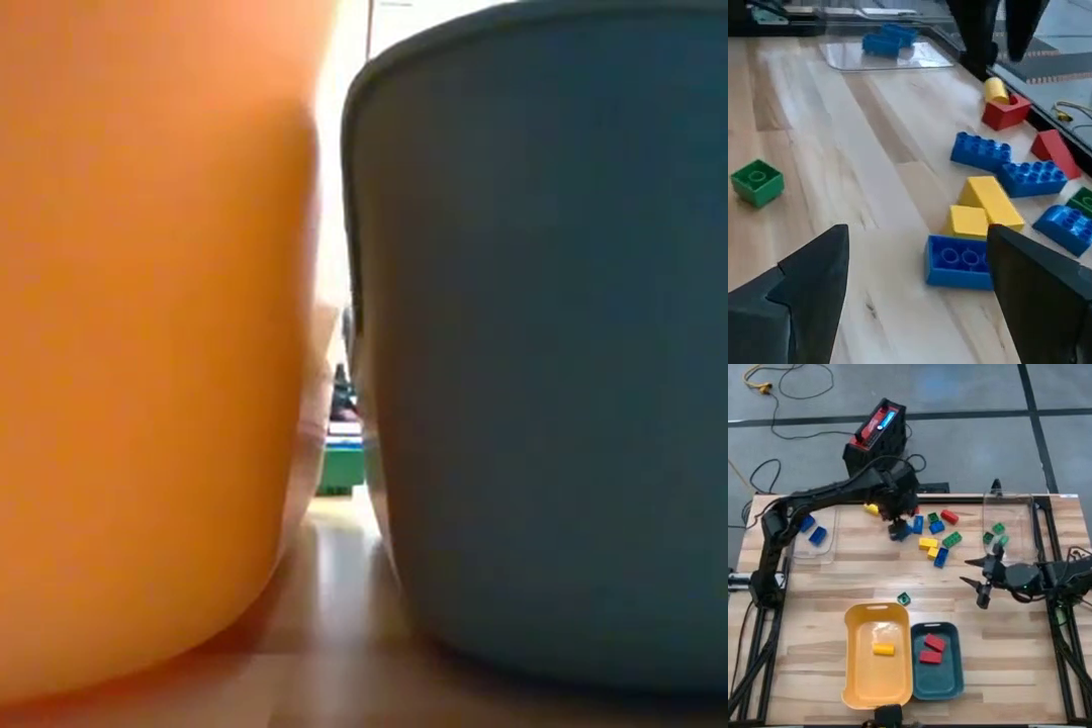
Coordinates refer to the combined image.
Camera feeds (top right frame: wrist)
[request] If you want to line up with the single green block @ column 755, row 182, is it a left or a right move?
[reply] Left
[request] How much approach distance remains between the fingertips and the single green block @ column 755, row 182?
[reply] 16.5 cm
